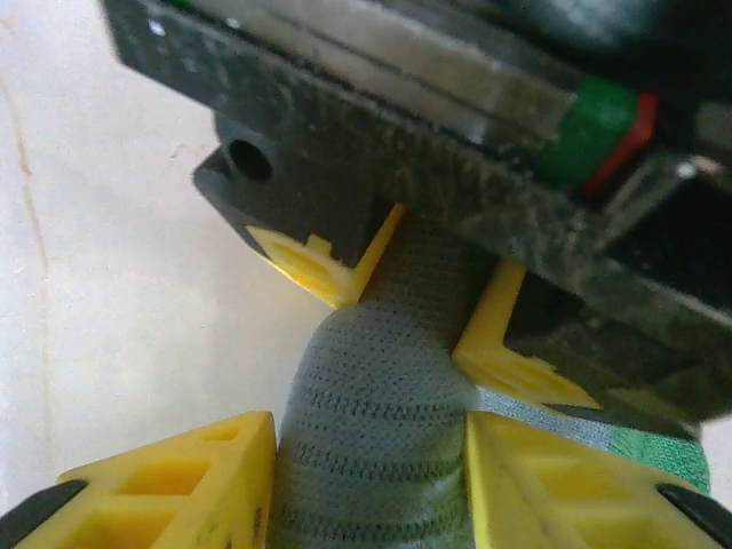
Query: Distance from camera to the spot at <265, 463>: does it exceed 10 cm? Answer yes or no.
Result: no
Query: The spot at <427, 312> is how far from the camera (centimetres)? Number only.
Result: 8.2
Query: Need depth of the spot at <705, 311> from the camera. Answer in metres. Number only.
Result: 0.037
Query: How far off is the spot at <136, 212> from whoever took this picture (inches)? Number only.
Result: 4.5
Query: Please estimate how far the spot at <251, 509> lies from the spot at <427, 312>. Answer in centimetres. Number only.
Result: 4.5
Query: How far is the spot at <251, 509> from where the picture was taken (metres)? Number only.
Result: 0.074
